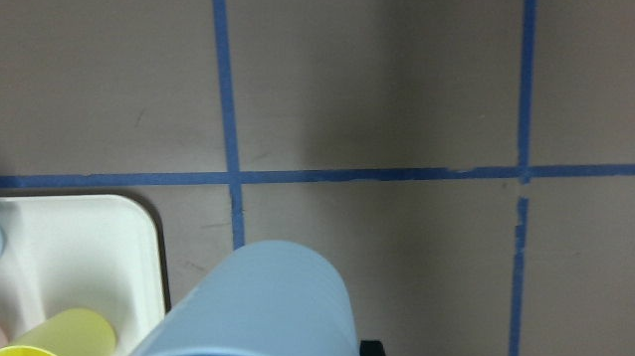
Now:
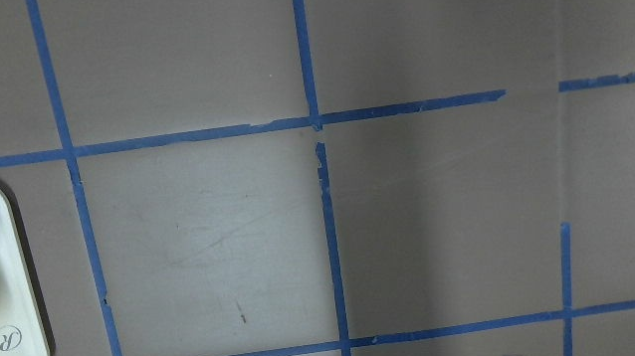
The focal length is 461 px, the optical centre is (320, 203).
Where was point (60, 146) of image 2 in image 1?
[225, 170]
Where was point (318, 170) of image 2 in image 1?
[515, 228]
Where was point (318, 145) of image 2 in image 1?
[521, 199]
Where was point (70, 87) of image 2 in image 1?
[250, 101]
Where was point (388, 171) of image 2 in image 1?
[592, 237]
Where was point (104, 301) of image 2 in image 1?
hidden
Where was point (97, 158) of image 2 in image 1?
[266, 187]
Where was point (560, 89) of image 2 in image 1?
out of view
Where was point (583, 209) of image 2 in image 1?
out of view
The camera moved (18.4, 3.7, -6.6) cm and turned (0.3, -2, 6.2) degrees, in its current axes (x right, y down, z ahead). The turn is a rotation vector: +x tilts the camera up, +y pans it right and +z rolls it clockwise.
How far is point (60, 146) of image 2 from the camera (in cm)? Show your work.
Same point in image 1: (225, 170)
Lens distortion: small
Without the rotation = (225, 170) rotated by (-0.3, 2, -6.2) degrees = (239, 182)
Disparity in x = 239 - 60 = 179 px
Pixels from centre = 239 - 320 = -81 px
Depth = (focal length * move right - pixels from centre * move ahead) / disparity = (461 * 18.4 - (-81) * (-6.6)) / 179 = (8482.4 - 534.6) / 179 = 7947.8 / 179 = 44.4 cm
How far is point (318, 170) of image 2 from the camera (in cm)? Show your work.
Same point in image 1: (515, 228)
Lens distortion: small
Without the rotation = (515, 228) rotated by (-0.3, 2, -6.2) degrees = (536, 208)
Disparity in x = 536 - 318 = 218 px
Pixels from centre = 536 - 320 = 216 px
Depth = (focal length * move right - pixels from centre * move ahead) / disparity = (461 * 18.4 - 216 * (-6.6)) / 218 = (8482.4 - (-1425.6)) / 218 = 9908 / 218 = 45.4 cm
